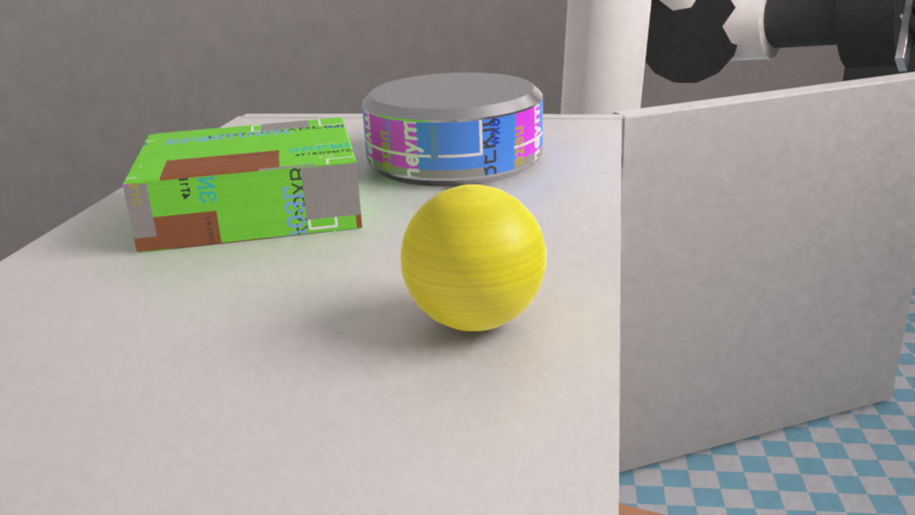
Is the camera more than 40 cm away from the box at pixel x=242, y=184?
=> no
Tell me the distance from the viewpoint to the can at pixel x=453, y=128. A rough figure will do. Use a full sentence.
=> Relative to the camera, the can at pixel x=453, y=128 sits at a depth of 36 cm.
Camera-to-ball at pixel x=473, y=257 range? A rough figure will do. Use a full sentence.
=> The z-distance from the camera to the ball at pixel x=473, y=257 is 23 cm.
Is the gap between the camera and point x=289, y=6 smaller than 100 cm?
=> no
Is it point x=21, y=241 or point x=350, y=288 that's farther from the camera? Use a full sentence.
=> In this photo, of point x=21, y=241 and point x=350, y=288, the more distant one is point x=21, y=241.
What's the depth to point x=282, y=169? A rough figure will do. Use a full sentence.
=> Relative to the camera, point x=282, y=169 sits at a depth of 32 cm.
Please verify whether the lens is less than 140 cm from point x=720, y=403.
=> yes
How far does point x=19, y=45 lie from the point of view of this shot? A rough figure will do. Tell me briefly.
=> The camera sees point x=19, y=45 at a depth of 233 cm.
